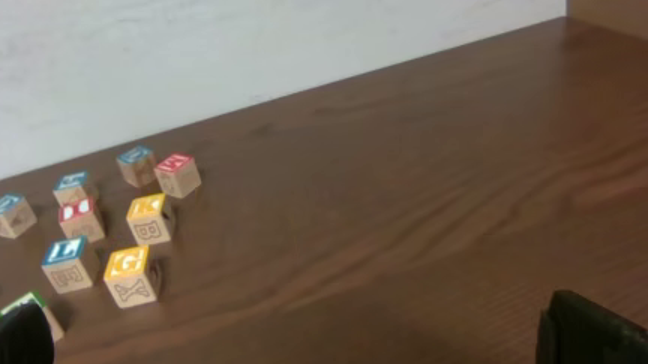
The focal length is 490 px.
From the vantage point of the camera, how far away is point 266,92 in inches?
24.40

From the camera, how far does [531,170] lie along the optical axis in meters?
0.415

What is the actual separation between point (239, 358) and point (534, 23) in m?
0.616

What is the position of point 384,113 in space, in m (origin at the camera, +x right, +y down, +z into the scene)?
(0.066, -0.076, 0.542)

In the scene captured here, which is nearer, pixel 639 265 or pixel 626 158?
pixel 639 265

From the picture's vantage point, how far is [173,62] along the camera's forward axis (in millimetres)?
564

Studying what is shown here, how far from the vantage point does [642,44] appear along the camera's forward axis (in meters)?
0.583

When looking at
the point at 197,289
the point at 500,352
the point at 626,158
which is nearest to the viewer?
the point at 500,352

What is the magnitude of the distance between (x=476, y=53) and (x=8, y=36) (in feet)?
1.834

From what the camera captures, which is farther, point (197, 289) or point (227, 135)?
point (227, 135)

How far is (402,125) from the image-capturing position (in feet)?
1.692

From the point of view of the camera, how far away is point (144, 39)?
54.2 cm

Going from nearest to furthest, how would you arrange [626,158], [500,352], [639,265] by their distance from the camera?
[500,352] < [639,265] < [626,158]

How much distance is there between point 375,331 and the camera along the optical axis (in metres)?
0.302

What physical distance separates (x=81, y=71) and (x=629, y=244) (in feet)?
1.789

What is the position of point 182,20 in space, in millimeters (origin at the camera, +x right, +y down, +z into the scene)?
(-164, -187, 545)

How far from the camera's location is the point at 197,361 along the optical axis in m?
0.301

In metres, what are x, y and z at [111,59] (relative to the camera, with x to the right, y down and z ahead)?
(-0.245, -0.142, 0.540)

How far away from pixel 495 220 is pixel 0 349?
1.123ft

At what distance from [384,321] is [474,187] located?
0.500 feet

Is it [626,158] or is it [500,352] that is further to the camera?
[626,158]

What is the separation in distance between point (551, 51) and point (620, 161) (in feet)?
0.815

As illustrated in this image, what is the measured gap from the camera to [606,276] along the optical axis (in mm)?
311
